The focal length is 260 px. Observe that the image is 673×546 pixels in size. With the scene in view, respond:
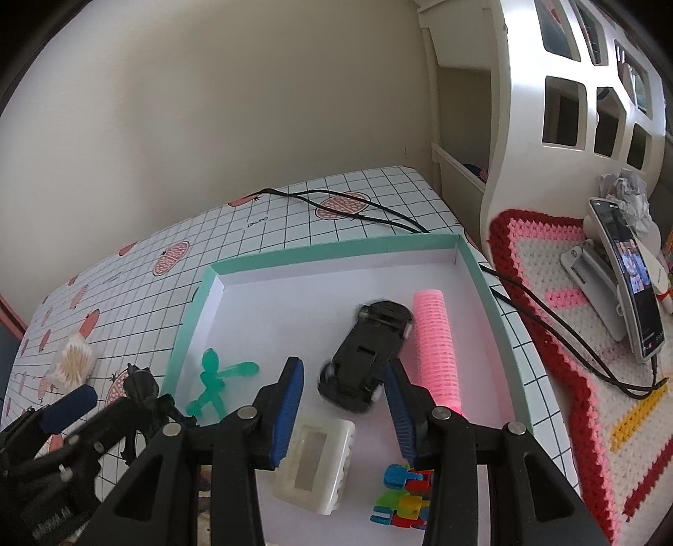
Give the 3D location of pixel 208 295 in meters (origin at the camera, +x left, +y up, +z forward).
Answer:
(0.122, 0.001, 0.217)

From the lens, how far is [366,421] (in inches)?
5.61

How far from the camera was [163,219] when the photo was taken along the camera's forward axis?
0.463m

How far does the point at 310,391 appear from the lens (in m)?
0.162

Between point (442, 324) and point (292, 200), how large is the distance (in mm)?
281

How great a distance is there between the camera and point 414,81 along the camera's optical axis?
317 millimetres

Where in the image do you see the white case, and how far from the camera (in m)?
(316, 466), 0.108 m

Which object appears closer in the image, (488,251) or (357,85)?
(488,251)

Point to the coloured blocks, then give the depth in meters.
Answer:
(403, 500), 0.086 meters

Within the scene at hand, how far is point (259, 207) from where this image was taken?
0.351 m

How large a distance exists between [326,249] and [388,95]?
0.344 meters

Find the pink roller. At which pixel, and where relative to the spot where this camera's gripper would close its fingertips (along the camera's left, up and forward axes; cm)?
(433, 348), offset (-5.2, 0.6, 1.1)

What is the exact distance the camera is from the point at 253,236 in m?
0.301

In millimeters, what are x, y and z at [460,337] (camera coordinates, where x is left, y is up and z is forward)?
(-83, -29, 165)

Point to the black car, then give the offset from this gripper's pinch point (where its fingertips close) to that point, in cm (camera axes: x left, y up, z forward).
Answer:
(370, 357), offset (-1.6, 0.2, 1.3)

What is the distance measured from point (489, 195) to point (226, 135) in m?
0.432

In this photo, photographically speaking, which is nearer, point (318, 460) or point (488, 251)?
point (318, 460)

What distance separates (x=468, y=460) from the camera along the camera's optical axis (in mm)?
51

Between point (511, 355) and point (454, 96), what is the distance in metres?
0.441

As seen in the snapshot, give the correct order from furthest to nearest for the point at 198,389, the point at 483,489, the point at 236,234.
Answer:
the point at 236,234 → the point at 198,389 → the point at 483,489

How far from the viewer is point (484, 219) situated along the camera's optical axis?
0.212 metres
